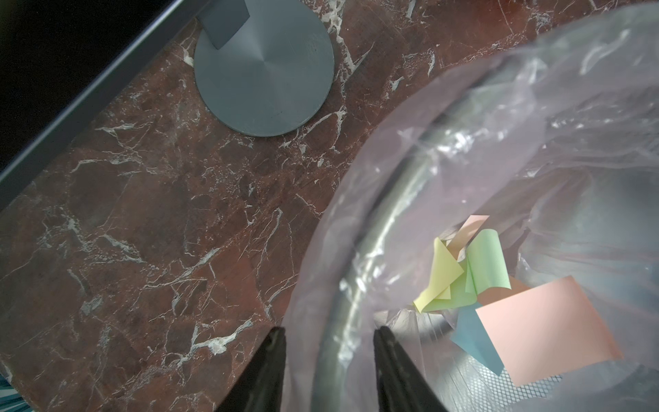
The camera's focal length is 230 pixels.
How much larger is the depth of the surface at [149, 224] than that of the pink sticky note at [546, 328]? Answer in inches.
6.0 in
Is the surface at [262, 285] further back in the scene than the surface at [102, 58]?
Yes
Determine the distance from the surface at [102, 397] to the pink sticky note at [546, 328]. Answer in inches.
20.2 in
